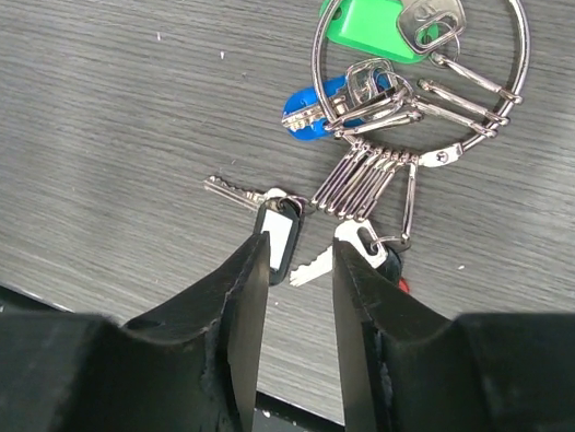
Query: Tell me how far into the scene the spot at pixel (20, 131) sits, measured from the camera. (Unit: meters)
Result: 0.249 m
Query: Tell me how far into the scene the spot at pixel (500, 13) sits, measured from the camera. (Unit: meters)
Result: 0.153 m
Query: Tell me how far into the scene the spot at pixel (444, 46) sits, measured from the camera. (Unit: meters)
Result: 0.163 m
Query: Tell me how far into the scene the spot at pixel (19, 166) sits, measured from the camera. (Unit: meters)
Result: 0.257 m
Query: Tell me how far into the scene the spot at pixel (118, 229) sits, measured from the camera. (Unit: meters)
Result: 0.244 m
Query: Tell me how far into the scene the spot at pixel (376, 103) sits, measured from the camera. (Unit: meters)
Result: 0.173 m
